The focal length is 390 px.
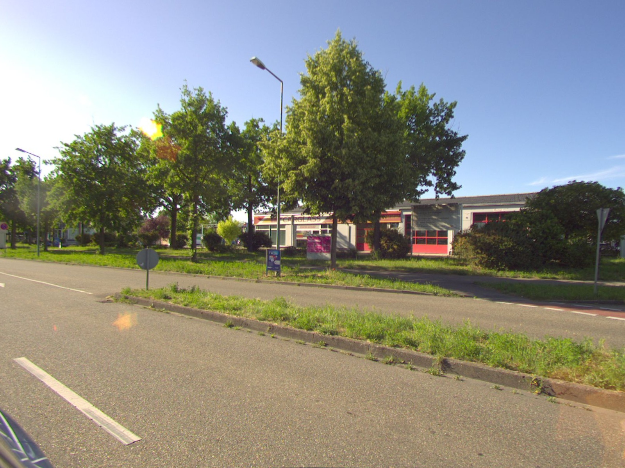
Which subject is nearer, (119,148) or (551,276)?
(551,276)

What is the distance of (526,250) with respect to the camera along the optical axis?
60.1 ft

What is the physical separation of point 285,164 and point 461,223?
42.5 feet

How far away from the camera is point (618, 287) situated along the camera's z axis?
44.8 ft

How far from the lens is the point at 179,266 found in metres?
20.2

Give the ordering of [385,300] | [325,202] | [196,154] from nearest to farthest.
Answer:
[385,300], [325,202], [196,154]

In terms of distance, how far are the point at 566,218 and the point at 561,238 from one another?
2.11 meters

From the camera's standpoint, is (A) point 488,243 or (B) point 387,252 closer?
(A) point 488,243

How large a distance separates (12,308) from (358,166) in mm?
10628

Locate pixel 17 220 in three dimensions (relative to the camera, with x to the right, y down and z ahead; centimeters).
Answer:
(-3315, -152, 4424)

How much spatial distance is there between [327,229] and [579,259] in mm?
31881

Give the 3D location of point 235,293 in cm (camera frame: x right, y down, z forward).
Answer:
(-245, 185, 1247)

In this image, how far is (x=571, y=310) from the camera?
33.3ft

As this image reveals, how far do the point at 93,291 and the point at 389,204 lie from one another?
35.8 ft

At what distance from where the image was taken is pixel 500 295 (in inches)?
522

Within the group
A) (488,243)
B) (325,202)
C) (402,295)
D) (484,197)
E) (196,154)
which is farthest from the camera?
(484,197)

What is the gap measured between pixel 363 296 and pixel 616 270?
1406 cm

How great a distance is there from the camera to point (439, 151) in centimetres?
2307

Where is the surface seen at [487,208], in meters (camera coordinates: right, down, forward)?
(13.80, -1.97, 30.58)

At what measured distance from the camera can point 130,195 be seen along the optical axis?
28212 mm

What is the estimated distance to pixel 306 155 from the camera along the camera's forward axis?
13518 millimetres

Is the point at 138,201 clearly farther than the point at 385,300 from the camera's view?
Yes

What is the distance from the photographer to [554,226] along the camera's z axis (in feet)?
62.6
